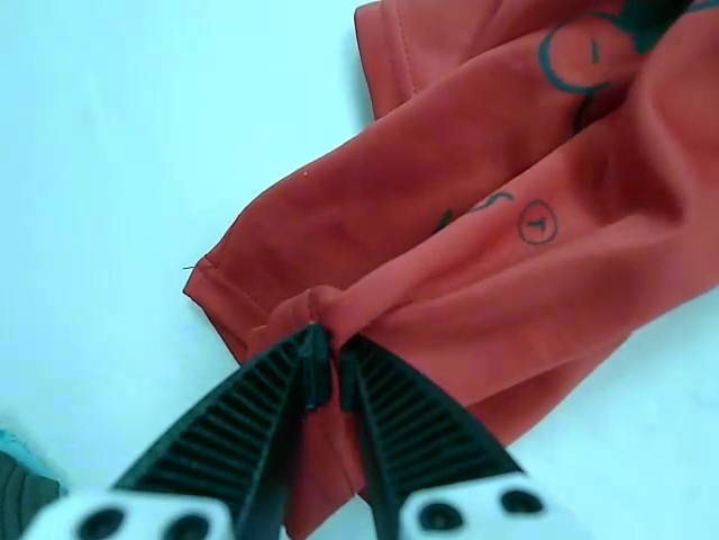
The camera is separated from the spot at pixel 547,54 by 15.9 centimeters.
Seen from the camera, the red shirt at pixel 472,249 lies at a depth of 14.7 centimeters.
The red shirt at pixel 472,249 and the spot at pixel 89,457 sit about 22.3 centimeters from each other.
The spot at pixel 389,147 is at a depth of 17.4 centimeters.
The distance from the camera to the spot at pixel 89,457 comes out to 25.5 centimeters.
